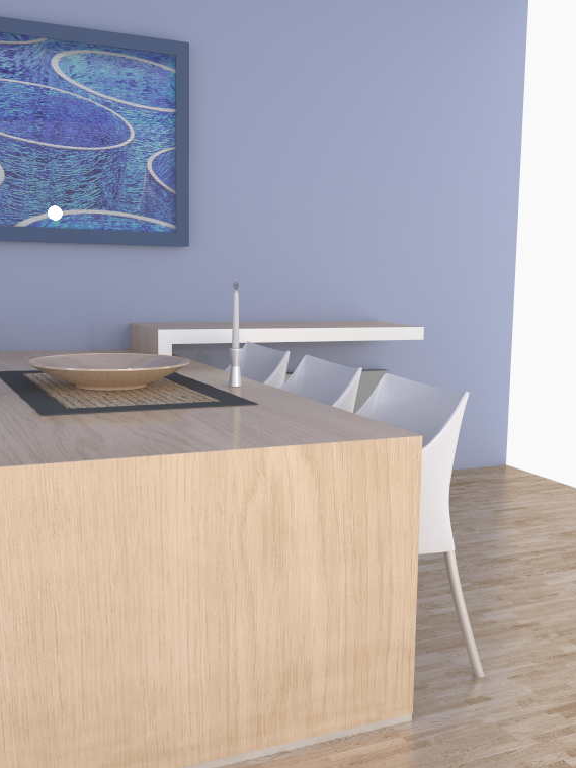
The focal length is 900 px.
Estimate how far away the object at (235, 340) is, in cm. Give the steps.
Edges: (233, 283), (237, 387)
Actual size ≈ 33.7 cm
Size in the image = √((237 - 233)² + (387 - 283)²) = 104 px
Distance from the camera = focal length × actual size / size in the image = 900 × 33.7 / 104 = 291.6 cm
